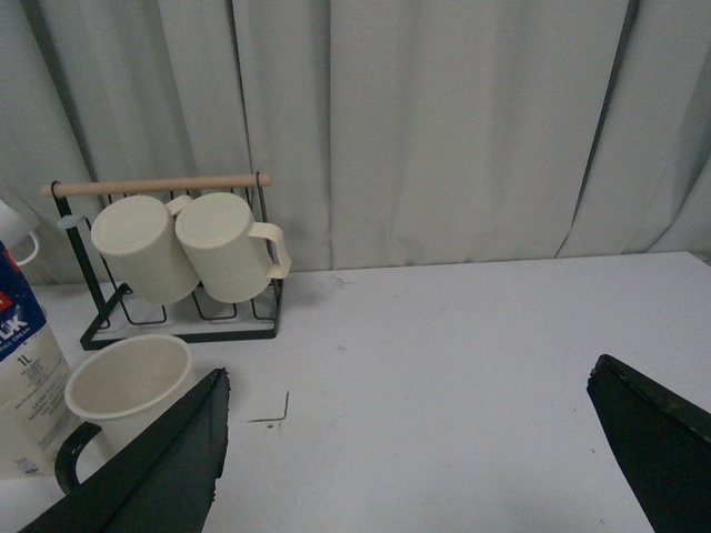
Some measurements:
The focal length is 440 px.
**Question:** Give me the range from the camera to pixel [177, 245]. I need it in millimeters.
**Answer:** 435

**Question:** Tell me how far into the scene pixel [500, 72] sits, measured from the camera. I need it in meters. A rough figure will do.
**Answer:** 0.49

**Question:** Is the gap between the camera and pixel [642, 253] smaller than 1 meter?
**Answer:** yes

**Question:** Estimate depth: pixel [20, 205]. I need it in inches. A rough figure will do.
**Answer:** 21

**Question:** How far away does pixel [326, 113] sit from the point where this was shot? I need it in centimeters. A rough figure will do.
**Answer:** 51

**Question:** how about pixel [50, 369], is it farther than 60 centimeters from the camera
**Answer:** no

